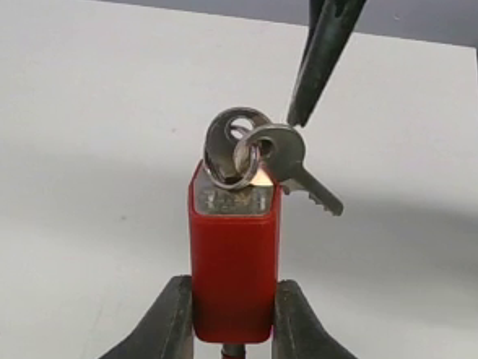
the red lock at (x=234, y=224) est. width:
17 mm.
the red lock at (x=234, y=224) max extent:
32 mm.
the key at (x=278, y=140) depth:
130 mm.
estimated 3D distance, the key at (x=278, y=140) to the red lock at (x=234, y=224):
21 mm.
